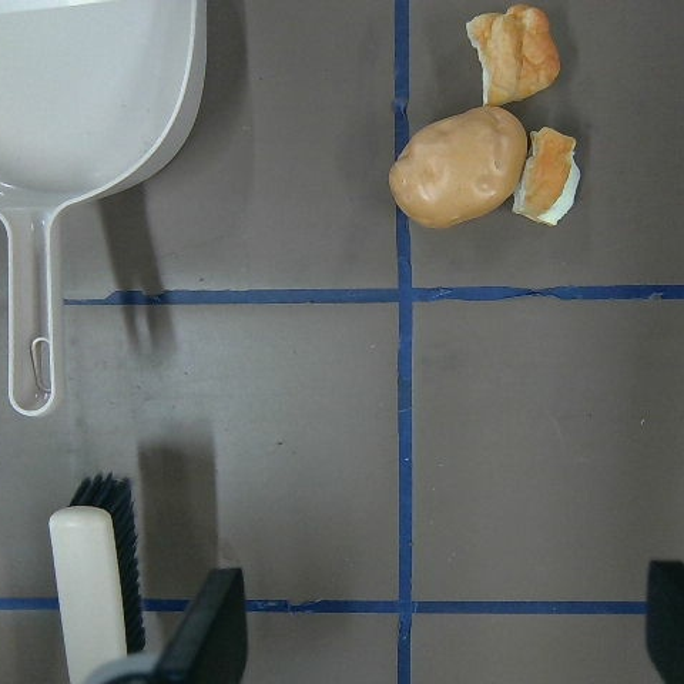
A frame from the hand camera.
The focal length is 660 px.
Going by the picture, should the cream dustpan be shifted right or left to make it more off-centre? left
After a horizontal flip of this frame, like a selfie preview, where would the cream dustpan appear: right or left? right
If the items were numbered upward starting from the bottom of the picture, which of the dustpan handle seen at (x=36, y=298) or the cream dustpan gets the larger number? the cream dustpan
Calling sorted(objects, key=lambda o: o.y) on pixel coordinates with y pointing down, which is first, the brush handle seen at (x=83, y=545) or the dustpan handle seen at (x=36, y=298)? the dustpan handle
